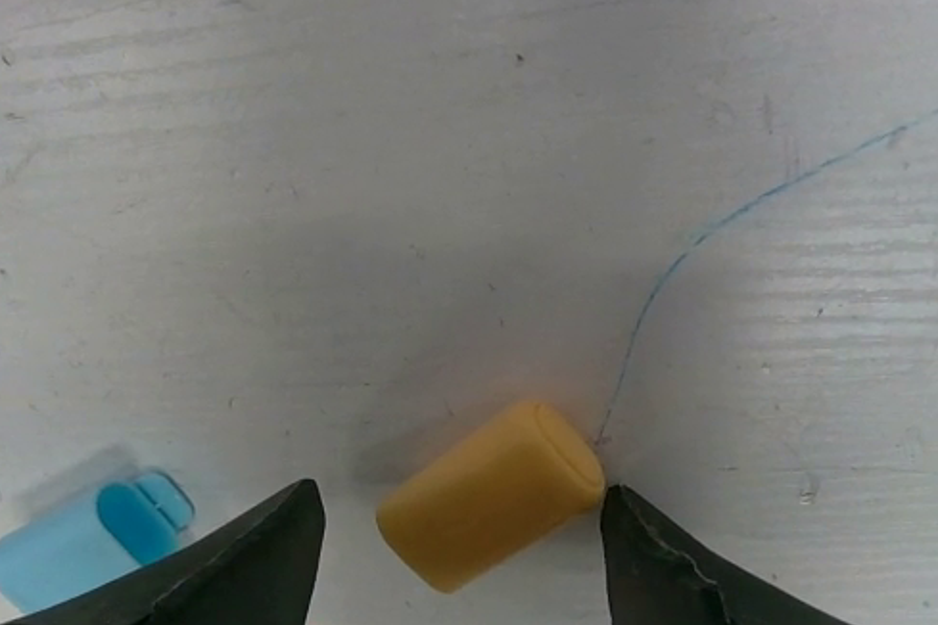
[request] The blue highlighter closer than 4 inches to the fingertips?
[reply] Yes
